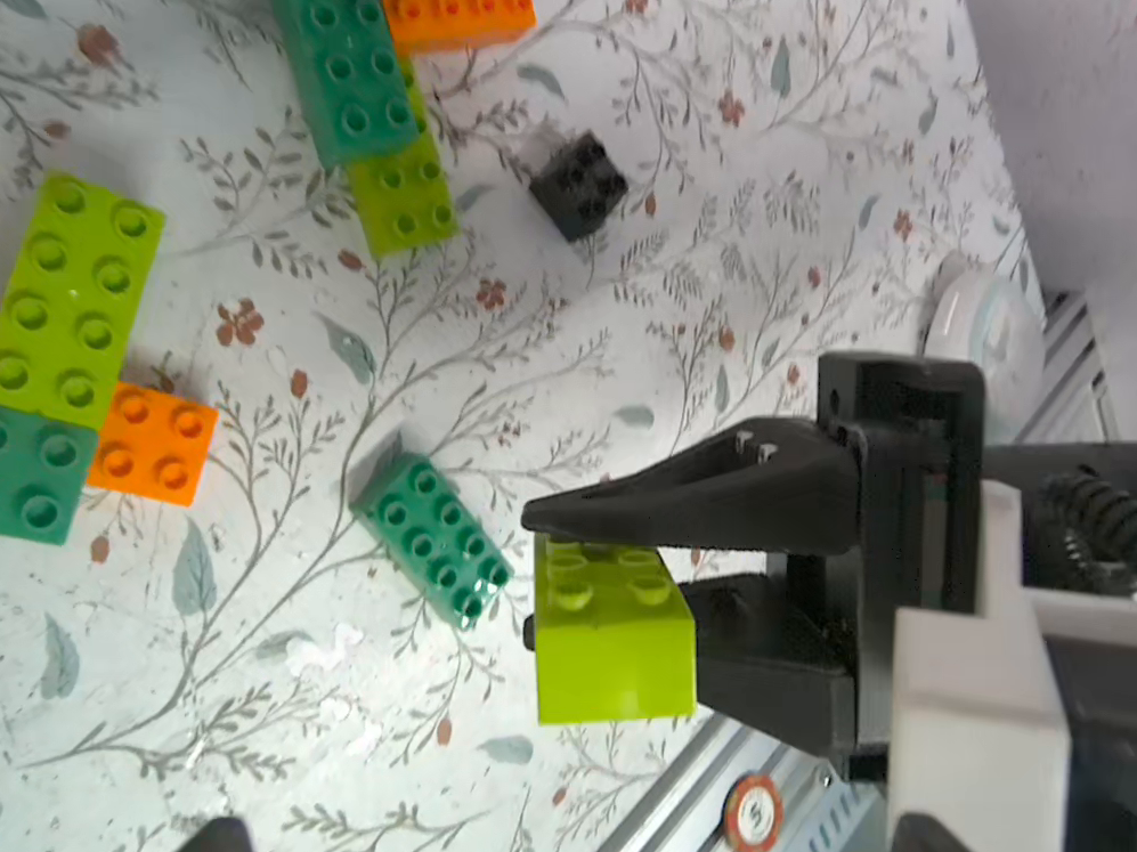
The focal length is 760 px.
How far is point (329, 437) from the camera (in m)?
0.298
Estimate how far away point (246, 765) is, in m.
0.280
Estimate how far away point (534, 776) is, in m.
0.348
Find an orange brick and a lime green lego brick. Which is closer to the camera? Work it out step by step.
Orange brick: pixel (465, 6), depth ≈ 29.1 cm
Lime green lego brick: pixel (55, 353), depth ≈ 22.2 cm
Comparison: 22.2 < 29.1
Closer: lime green lego brick
